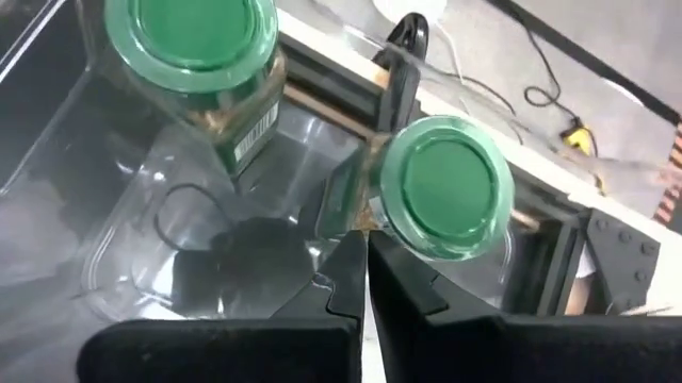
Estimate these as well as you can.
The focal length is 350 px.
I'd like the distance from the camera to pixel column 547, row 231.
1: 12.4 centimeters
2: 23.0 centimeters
2
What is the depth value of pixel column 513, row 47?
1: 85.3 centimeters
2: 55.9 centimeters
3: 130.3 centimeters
3
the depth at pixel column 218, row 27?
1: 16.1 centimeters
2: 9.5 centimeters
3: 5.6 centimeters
2
